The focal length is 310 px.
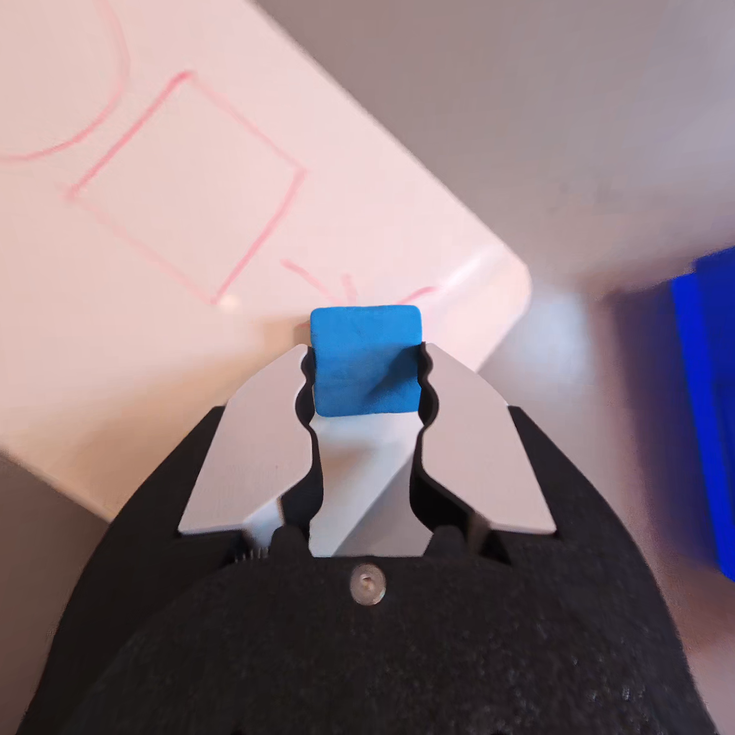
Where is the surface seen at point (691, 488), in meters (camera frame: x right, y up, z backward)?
(0.197, -0.074, -0.188)

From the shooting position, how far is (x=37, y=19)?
13.6 cm

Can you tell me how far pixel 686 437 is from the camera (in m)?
0.186

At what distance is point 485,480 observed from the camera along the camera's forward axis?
7.1cm

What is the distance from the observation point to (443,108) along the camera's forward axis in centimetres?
16.1

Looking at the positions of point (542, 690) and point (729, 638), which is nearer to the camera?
point (542, 690)

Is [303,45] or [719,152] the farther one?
[719,152]

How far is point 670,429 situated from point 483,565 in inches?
8.24

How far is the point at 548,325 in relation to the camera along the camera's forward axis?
173 mm

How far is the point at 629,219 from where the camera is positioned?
17.6cm

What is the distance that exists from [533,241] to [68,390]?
0.246 meters

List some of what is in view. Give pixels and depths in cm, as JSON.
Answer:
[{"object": "blue eraser", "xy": [365, 360], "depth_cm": 13.6}]

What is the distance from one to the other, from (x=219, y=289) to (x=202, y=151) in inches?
2.57

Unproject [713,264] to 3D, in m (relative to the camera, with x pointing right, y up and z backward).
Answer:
(0.164, 0.049, -0.146)

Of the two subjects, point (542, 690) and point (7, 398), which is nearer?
point (542, 690)

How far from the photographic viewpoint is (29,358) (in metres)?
0.142

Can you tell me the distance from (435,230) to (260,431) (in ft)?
0.444

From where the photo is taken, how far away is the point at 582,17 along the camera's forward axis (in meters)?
0.167
